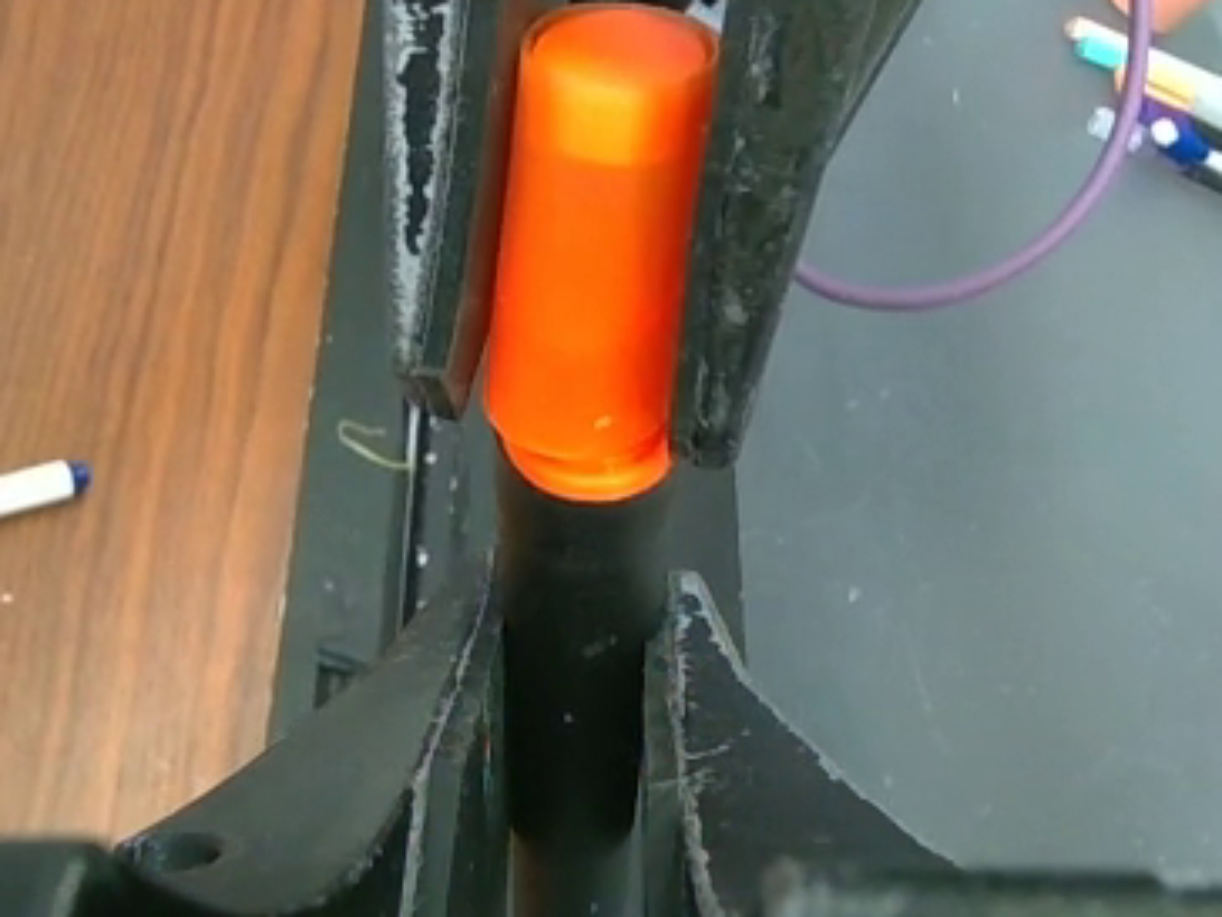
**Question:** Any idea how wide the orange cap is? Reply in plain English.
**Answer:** 0.014 metres or so.

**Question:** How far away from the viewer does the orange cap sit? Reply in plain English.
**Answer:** The camera is 0.091 metres from the orange cap.

